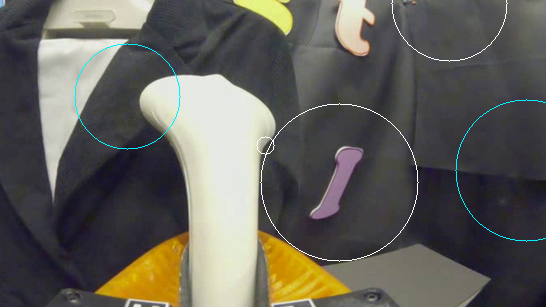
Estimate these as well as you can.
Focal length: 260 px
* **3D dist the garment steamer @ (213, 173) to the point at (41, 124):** 179 mm
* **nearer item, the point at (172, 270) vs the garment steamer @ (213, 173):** The point at (172, 270)
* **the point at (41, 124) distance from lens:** 158 mm
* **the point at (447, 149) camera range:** 777 mm
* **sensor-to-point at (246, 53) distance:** 231 mm
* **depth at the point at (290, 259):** 113 mm
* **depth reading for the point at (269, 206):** 225 mm
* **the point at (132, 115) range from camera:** 176 mm
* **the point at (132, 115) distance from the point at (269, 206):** 144 mm
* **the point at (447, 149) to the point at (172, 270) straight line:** 960 mm
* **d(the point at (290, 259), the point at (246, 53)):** 205 mm
